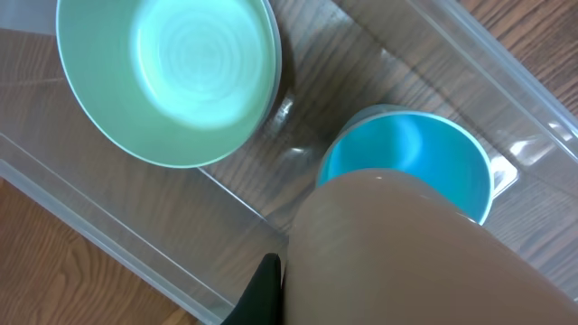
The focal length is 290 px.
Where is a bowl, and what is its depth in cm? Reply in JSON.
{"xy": [172, 61], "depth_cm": 19.7}
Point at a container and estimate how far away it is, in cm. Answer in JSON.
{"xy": [190, 224], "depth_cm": 26.9}
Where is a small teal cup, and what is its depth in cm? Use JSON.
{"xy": [412, 143], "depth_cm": 16.8}
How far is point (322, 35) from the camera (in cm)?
19.3
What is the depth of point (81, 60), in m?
0.167
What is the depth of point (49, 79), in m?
0.241
